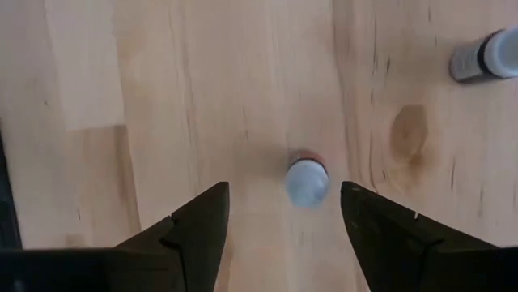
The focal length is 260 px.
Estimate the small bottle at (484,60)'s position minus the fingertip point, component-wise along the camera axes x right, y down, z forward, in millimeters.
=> 72, -51, -12
